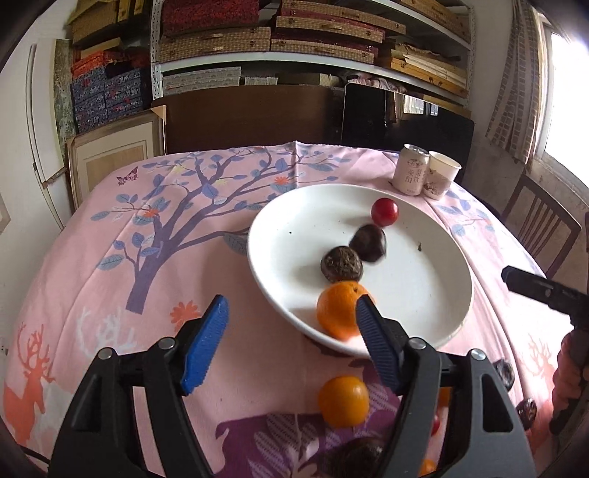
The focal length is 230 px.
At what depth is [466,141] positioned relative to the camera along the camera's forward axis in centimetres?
101.7

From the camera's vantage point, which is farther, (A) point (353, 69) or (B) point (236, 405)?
(A) point (353, 69)

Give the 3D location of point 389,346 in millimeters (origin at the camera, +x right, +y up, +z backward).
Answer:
(37, -39, -73)

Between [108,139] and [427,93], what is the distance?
1.803 meters

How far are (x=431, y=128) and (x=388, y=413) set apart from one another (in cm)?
136.6

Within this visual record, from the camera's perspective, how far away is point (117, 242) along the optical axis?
0.806 feet

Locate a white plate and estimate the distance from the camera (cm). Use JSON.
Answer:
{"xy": [434, 316], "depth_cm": 18.5}

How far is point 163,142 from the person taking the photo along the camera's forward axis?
862 millimetres

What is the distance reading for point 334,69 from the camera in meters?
0.962

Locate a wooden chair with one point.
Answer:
[541,235]

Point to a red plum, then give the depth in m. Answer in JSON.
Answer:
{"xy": [385, 211], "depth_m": 0.278}

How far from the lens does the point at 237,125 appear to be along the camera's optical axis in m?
0.949

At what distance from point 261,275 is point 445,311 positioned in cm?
18.6

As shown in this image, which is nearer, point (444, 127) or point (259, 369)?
point (259, 369)

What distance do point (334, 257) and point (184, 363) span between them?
170 mm

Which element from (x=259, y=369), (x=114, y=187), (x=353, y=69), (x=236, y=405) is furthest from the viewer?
(x=353, y=69)

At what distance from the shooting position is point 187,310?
0.621ft

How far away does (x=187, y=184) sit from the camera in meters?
0.363

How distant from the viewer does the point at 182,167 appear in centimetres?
41.2

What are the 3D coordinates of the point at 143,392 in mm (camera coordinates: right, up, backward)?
(-119, -122, -123)
